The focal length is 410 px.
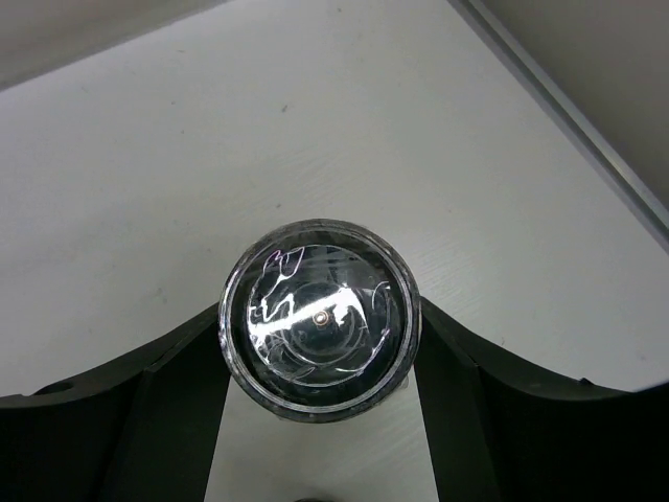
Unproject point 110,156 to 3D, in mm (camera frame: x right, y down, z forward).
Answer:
(-184, -80, 331)

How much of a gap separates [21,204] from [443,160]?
0.333m

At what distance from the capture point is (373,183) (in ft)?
1.040

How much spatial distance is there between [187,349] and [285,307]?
0.035 metres

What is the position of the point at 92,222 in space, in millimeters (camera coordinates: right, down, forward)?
(-186, -25, 311)

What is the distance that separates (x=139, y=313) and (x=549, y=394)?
0.925ft

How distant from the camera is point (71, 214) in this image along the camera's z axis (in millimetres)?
314

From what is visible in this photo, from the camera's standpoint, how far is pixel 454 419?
0.304 feet

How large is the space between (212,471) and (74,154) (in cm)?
26.8

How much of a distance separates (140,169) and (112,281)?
0.305 ft

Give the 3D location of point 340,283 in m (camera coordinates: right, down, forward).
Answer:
(0.001, 0.009, 0.130)

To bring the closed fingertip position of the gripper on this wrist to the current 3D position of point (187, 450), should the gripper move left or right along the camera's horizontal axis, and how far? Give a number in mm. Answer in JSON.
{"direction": "left", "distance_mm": 31}

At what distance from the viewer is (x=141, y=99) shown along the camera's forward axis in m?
0.350

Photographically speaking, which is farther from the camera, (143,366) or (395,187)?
(395,187)

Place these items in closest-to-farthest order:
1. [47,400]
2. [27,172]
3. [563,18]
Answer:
[47,400] → [27,172] → [563,18]

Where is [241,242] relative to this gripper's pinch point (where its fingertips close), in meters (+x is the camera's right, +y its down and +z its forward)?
(-0.064, -0.028, 0.153)

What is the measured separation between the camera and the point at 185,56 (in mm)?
366

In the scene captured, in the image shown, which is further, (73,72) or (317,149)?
(73,72)

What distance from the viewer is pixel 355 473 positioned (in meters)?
0.248

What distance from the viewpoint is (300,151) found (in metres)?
0.329

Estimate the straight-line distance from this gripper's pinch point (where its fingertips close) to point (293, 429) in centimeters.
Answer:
14.3

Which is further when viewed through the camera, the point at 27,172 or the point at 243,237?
the point at 27,172

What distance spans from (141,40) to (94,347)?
27.8 centimetres

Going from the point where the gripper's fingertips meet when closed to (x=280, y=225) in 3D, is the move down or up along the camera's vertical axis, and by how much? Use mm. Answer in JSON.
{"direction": "up", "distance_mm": 41}

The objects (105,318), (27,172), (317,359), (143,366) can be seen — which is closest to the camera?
(143,366)

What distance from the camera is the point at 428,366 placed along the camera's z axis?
11.9cm

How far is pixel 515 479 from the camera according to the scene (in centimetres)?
6.6
